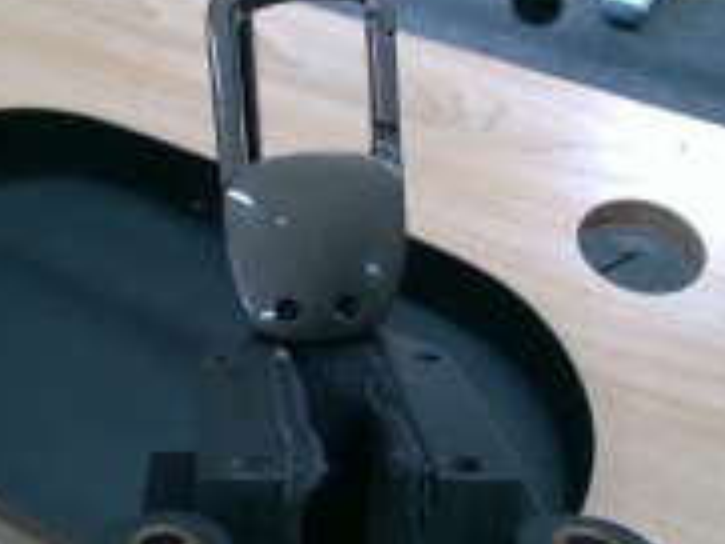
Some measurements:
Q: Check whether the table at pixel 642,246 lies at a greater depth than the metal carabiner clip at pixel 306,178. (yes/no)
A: Yes.
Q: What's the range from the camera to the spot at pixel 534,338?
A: About 30.7 centimetres.
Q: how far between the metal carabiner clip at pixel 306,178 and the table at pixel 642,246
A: About 29.8 centimetres.
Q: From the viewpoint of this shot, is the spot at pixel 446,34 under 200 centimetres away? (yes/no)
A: Yes.
